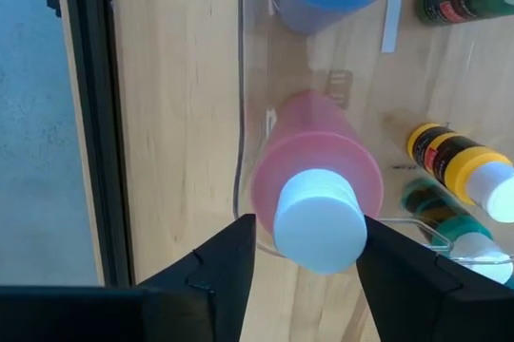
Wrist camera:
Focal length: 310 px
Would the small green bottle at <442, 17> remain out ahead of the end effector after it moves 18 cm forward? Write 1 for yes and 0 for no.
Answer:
0
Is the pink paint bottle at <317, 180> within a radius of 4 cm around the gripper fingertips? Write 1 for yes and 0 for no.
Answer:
1
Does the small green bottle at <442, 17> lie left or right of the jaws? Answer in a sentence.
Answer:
To reach the small green bottle at <442, 17>, the hand has to go right.
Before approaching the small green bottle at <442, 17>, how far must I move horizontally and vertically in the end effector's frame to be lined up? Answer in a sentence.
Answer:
The gripper should go 9.2 cm to the right and 8.2 cm up.
